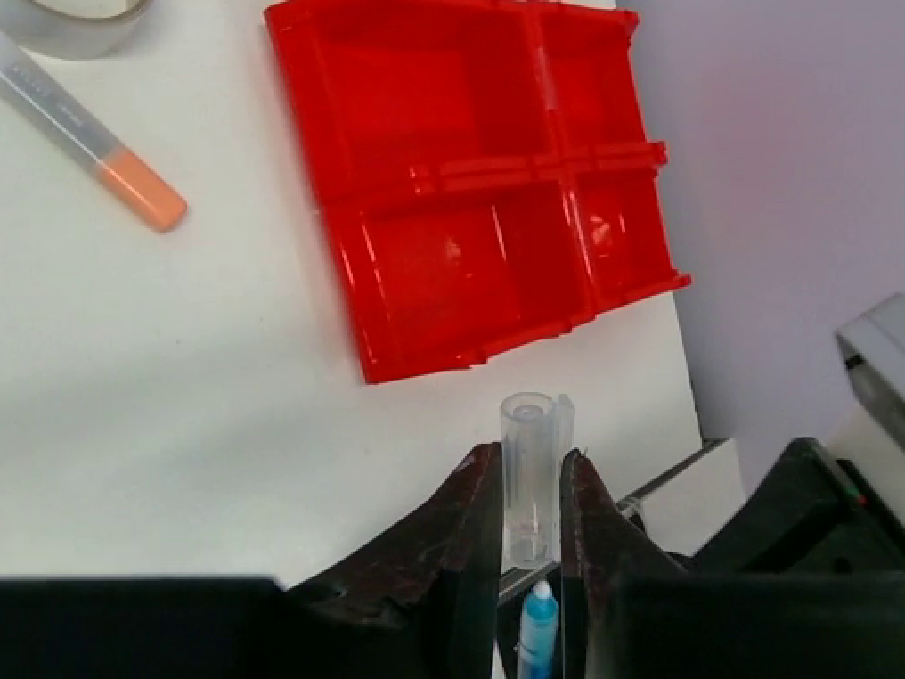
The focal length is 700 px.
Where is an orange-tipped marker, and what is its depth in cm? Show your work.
Position in the image: (18, 79)
Endpoints: (63, 149), (93, 116)
Size in pixels = √((93 − 63)² + (149 − 116)²) = 45 px
Actual size ≈ 2.3 cm
Distance from the camera = focal length × actual size ÷ size in pixels = 700 × 2.3 ÷ 45 = 35.8 cm
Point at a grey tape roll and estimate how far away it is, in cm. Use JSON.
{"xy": [43, 29], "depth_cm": 34.1}
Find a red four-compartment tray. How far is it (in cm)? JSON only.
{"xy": [481, 163], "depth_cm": 47.3}
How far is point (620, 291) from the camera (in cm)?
60.0
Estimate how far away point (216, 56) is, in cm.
42.5
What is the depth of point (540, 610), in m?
0.190
